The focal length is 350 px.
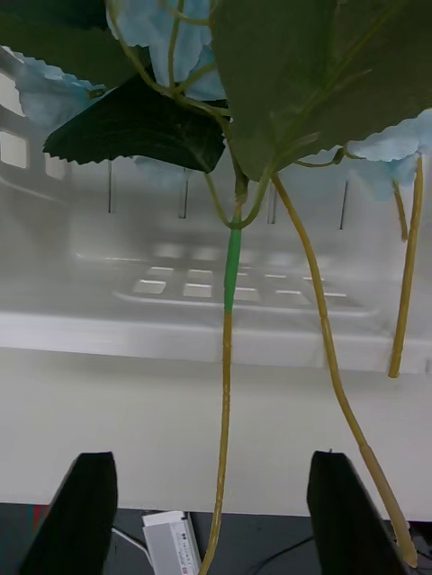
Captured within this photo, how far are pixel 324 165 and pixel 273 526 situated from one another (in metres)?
1.19

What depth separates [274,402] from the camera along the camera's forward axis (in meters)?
0.28

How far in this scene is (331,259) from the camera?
0.25 meters

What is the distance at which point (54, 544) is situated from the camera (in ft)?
0.27

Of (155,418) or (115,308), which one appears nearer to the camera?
(115,308)

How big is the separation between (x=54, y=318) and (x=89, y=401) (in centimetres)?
15.5

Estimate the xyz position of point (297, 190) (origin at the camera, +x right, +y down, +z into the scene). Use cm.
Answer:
(5.7, -6.6, 24.1)

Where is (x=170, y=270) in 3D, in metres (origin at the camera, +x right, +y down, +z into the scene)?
(-0.029, -0.011, 0.237)

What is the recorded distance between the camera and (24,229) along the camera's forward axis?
0.777ft

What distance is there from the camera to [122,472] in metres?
0.28

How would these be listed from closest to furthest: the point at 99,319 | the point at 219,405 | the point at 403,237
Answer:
the point at 99,319 → the point at 403,237 → the point at 219,405

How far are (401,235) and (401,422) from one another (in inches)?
5.95

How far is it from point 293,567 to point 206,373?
3.916 feet

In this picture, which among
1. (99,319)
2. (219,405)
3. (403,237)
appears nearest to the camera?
(99,319)

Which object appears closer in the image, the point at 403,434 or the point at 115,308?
the point at 115,308

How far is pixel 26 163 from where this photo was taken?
0.758ft

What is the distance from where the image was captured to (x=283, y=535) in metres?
1.09

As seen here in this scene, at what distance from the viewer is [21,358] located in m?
0.27

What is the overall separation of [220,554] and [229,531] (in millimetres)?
113

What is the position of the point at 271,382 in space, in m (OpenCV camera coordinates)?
(0.044, 0.073, 0.273)

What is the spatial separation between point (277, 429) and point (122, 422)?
0.12m

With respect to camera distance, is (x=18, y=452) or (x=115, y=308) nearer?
(x=115, y=308)

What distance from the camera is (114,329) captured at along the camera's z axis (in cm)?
14.6
